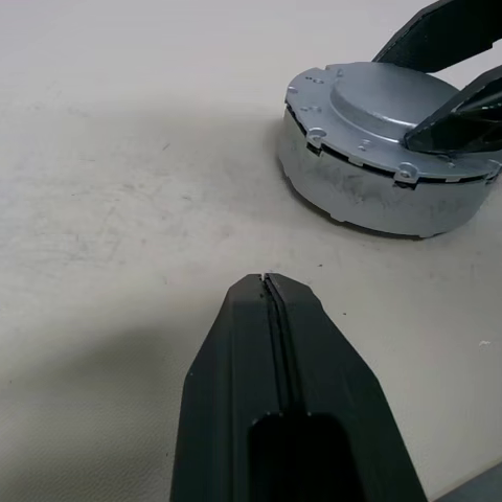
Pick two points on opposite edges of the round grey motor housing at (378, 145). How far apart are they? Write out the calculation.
True span: about 8.0 cm
Opposite edges: (284, 121), (496, 176)
Span in the image = sqrt((496 - 284)^2 + (176 - 121)^2) = 219 px
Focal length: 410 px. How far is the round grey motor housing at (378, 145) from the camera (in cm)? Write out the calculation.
Distance from the camera = focal length * true span / span in the image = 410 * 8.0 / 219 = 15.0 cm
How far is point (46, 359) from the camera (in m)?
0.117
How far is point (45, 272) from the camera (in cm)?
13.9
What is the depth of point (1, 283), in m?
0.134
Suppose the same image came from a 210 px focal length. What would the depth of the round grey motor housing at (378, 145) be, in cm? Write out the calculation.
Distance from the camera = focal length * true span / span in the image = 210 * 8.0 / 219 = 7.7 cm
